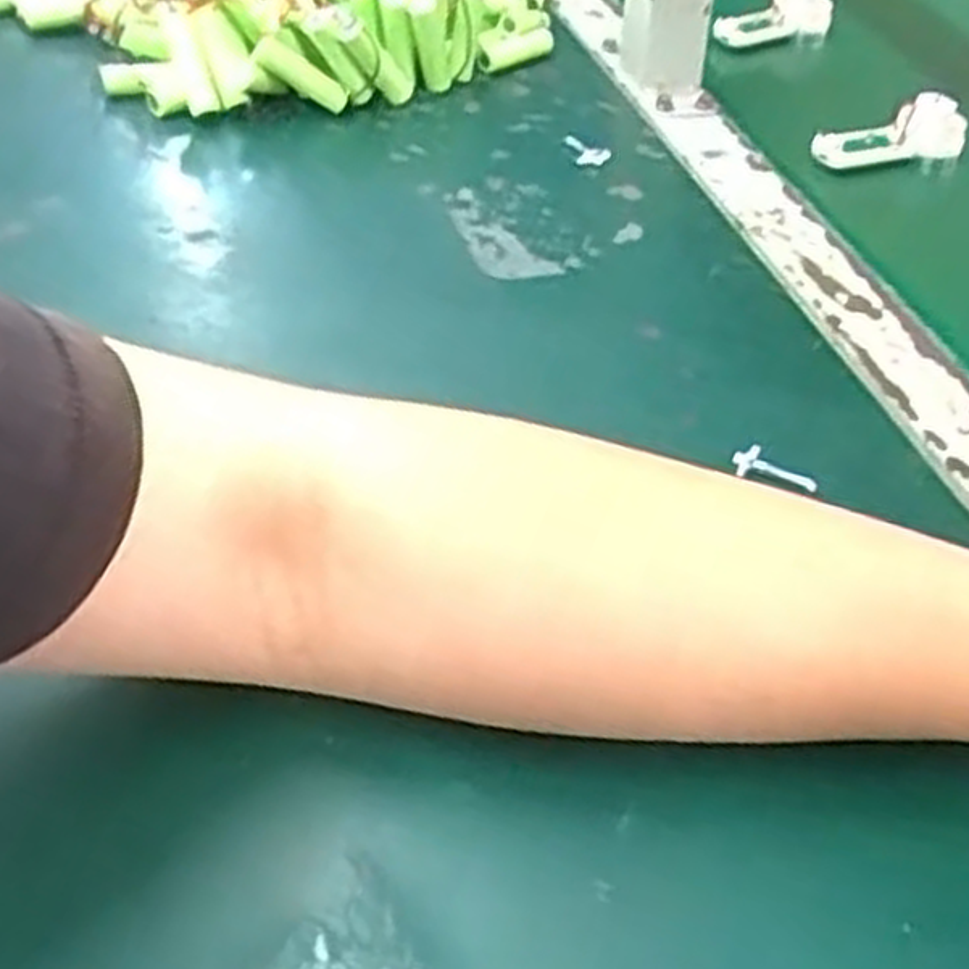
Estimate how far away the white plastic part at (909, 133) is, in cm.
68.8
